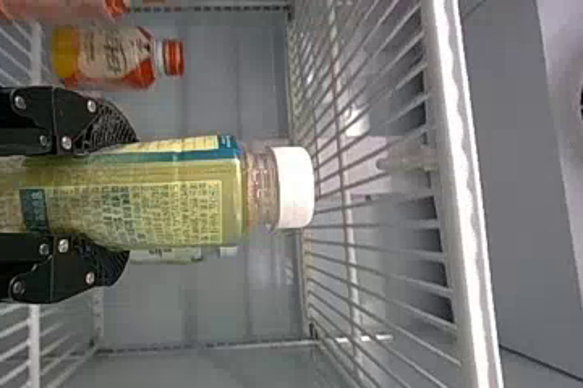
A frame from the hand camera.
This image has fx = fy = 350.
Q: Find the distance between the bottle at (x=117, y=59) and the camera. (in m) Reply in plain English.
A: From the lens, the bottle at (x=117, y=59) is about 0.344 m away.
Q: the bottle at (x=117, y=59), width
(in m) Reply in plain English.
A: For the bottle at (x=117, y=59), the width is 0.058 m.
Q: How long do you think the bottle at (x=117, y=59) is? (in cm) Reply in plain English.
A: From one end to the other, the bottle at (x=117, y=59) is roughly 12.7 cm.
